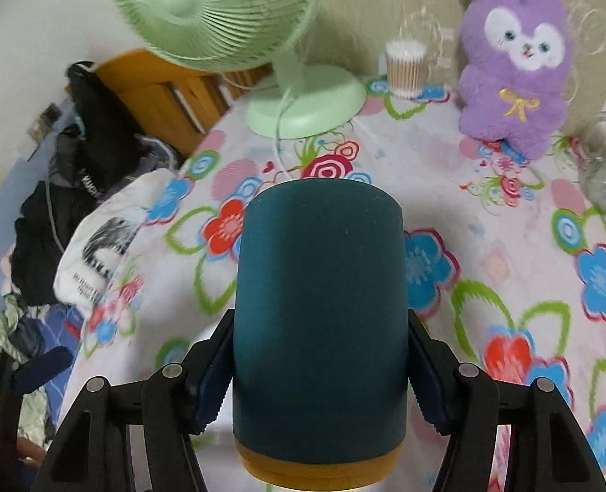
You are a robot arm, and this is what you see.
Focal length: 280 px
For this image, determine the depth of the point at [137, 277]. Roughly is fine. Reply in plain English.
The camera sees the point at [137, 277] at a depth of 29 cm.
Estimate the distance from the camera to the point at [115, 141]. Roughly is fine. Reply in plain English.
The camera sees the point at [115, 141] at a depth of 66 cm.
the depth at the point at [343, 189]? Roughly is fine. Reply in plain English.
From the lens, the point at [343, 189] is about 9 cm away.
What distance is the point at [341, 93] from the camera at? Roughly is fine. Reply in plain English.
The z-distance from the camera to the point at [341, 93] is 33 cm.
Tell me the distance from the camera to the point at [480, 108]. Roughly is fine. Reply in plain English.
The camera depth at the point at [480, 108] is 24 cm.
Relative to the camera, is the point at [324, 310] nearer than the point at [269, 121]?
yes
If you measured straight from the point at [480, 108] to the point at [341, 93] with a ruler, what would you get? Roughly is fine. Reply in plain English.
A straight line from the point at [480, 108] to the point at [341, 93] would be 18 cm long.
